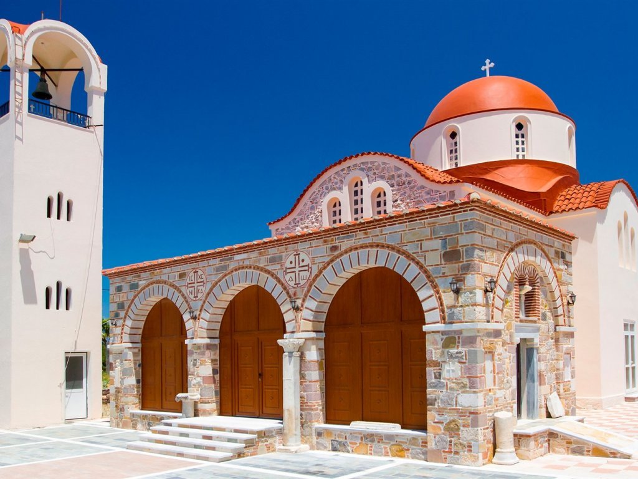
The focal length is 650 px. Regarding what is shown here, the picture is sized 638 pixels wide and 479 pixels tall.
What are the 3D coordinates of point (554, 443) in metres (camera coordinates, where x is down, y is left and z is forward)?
(2.86, -3.31, 9.12)

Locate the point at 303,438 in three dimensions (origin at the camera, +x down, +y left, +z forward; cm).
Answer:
(319, 26, 1042)

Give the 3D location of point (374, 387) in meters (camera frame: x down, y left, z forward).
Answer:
(2.32, -0.86, 10.17)

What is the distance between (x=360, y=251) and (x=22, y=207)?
349 inches

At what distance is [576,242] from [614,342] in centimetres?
236

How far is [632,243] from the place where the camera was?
16.4 meters

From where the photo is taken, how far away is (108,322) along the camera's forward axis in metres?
28.6

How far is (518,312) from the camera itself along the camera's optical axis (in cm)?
980

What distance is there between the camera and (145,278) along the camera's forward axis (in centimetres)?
1385

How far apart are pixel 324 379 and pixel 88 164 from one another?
906 centimetres

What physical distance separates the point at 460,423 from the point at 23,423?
1033cm

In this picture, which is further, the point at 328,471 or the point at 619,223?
the point at 619,223

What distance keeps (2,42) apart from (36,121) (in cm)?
276

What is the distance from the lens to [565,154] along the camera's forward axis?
16719 millimetres

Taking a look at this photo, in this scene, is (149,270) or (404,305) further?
(149,270)

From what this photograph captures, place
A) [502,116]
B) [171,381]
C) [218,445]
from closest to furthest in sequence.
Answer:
1. [218,445]
2. [171,381]
3. [502,116]

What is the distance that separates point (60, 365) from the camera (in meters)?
15.1

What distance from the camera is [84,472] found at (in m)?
9.12

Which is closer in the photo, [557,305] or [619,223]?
[557,305]

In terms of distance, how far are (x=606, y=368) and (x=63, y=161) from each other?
13.3 metres

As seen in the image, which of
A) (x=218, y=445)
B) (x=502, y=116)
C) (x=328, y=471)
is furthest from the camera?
(x=502, y=116)

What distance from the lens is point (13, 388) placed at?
1421 centimetres

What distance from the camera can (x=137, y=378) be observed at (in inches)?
561
